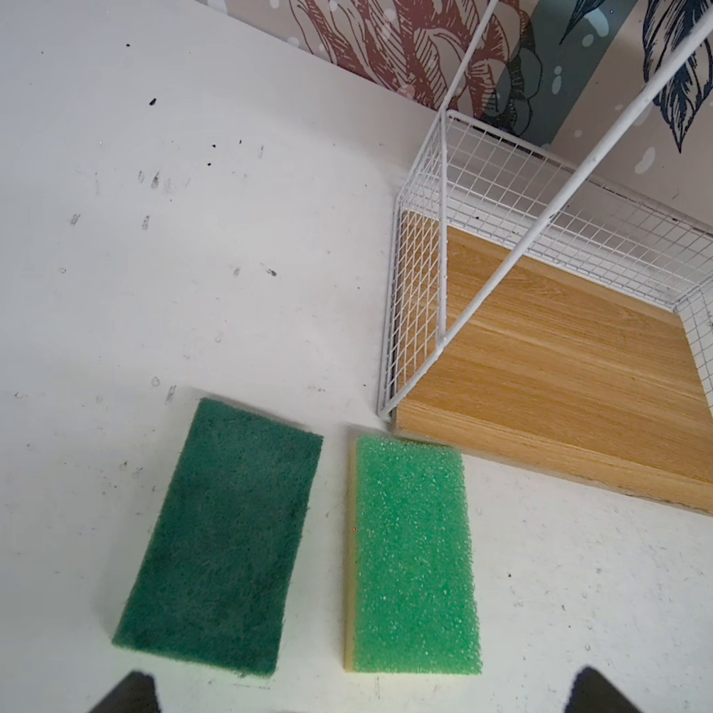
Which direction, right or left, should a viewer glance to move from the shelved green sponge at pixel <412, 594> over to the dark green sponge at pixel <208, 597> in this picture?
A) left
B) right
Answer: A)
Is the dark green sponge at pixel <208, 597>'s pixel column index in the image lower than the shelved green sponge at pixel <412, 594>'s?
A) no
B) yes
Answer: B)
